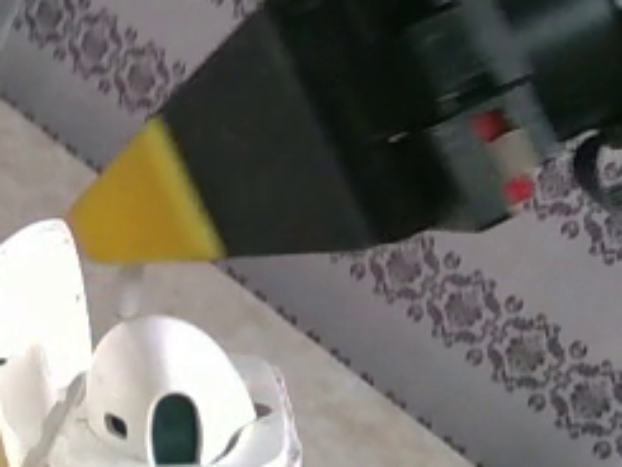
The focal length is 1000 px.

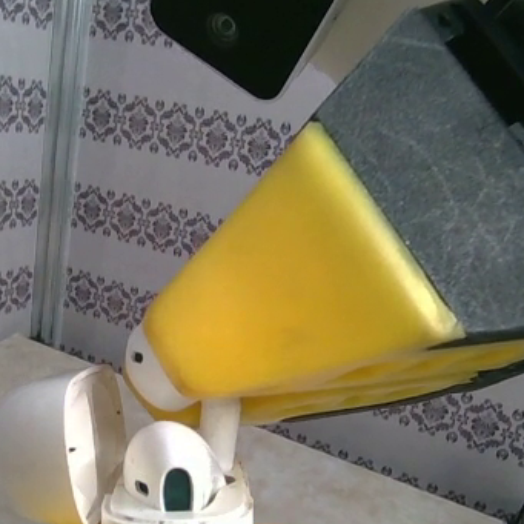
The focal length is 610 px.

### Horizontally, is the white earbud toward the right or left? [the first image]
Left.

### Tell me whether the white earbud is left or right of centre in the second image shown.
Left.

